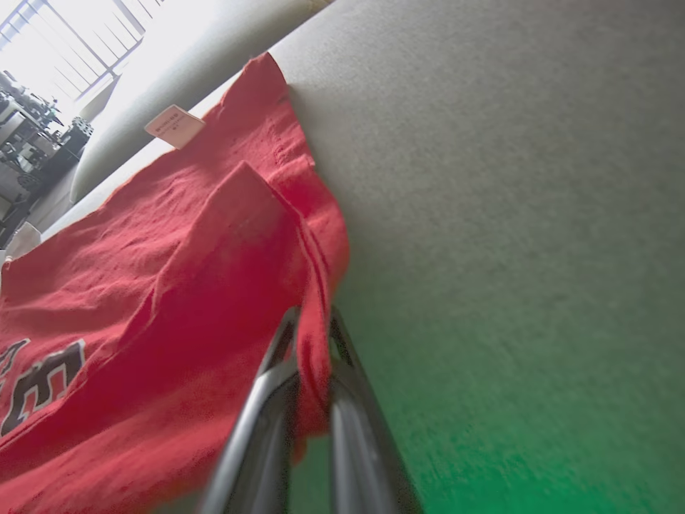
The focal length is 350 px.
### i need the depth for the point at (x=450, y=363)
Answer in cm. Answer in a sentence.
The camera sees the point at (x=450, y=363) at a depth of 10.3 cm.

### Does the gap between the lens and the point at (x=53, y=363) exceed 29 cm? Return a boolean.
false

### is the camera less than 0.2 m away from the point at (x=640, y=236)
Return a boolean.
true

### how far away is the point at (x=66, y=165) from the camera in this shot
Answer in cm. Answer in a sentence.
Seen from the camera, the point at (x=66, y=165) lies at a depth of 243.7 cm.

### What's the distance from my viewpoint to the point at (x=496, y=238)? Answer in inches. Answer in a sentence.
In this image, the depth of the point at (x=496, y=238) is roughly 4.6 in.

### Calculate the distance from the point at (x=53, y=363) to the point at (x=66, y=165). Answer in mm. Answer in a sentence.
The real-world distance between the point at (x=53, y=363) and the point at (x=66, y=165) is approximately 3047 mm.

